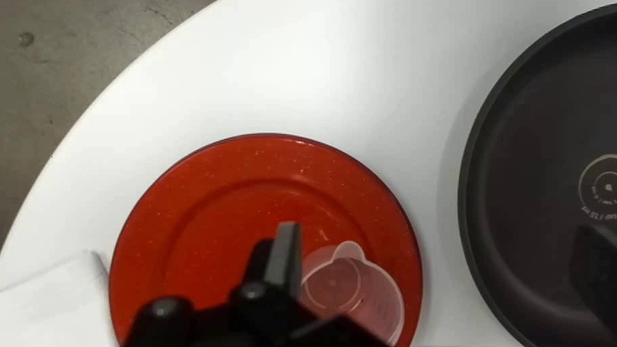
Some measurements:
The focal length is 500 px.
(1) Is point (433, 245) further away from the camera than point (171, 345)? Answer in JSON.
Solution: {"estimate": true}
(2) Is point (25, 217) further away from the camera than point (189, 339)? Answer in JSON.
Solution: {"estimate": true}
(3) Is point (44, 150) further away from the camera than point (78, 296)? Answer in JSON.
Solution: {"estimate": true}
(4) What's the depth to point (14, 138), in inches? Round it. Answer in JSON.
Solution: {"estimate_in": 47}
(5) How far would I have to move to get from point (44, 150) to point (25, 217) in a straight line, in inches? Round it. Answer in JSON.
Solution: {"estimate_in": 33}
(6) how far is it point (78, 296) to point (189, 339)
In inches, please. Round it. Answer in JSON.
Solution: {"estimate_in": 15}
